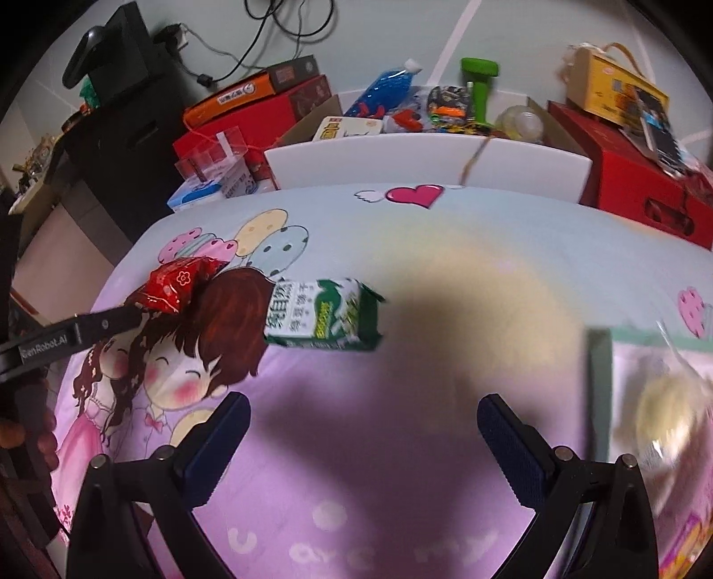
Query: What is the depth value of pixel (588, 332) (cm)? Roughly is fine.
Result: Around 14 cm.
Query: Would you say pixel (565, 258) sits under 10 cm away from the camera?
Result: No.
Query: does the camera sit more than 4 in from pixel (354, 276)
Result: Yes.
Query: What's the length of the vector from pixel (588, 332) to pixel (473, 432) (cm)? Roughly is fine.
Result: Straight line: 11 cm.
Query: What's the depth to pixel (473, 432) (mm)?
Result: Pixel (473, 432) sits about 130 mm away.
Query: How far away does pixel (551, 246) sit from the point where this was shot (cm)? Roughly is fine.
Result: I'd say 19 cm.
